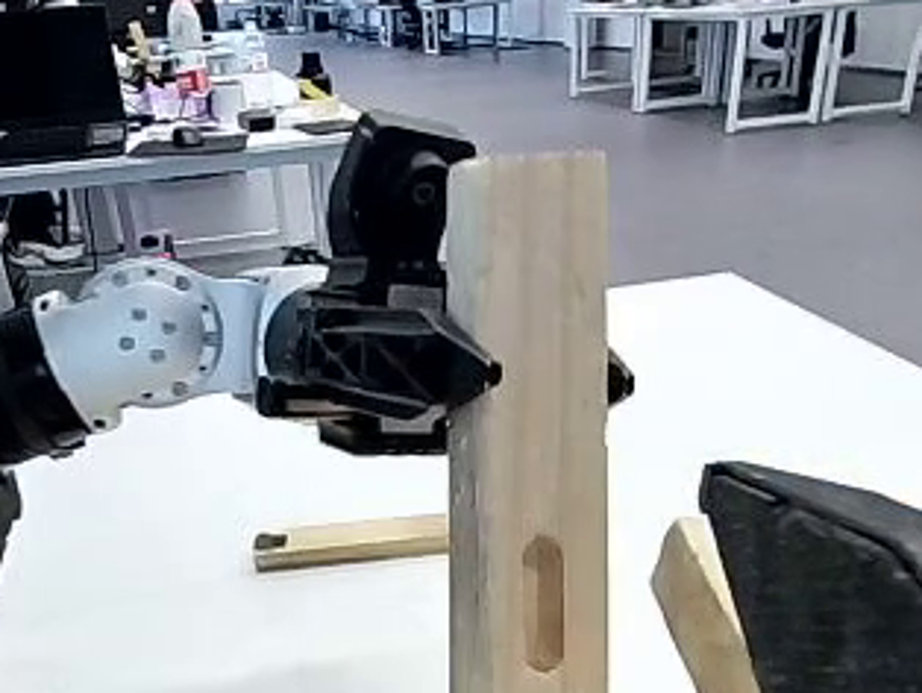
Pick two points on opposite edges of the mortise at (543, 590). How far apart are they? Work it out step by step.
Physical size ≈ 3.0 cm
Endpoints: (543, 538), (543, 670)
Size in pixels = 670 - 538 = 132 px
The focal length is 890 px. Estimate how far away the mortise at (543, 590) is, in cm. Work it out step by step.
Distance = focal length × physical size / size in pixels = 890 × 3.0 / 132 = 20.2 cm
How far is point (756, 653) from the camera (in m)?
0.089
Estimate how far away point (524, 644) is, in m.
0.205
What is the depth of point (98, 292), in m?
0.342
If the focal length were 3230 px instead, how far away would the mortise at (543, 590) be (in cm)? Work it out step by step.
Distance = focal length × physical size / size in pixels = 3230 × 3.0 / 132 = 73.4 cm
